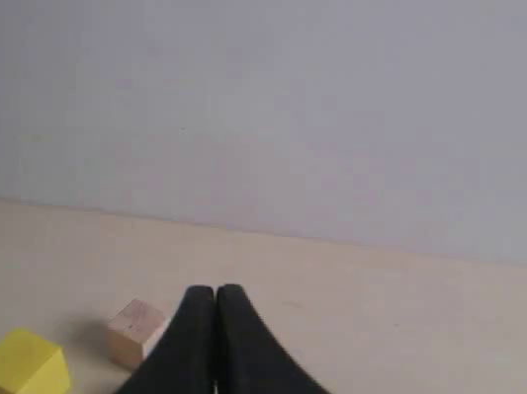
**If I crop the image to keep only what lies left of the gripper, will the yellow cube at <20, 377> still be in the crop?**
Yes

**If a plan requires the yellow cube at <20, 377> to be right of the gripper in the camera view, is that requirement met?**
No

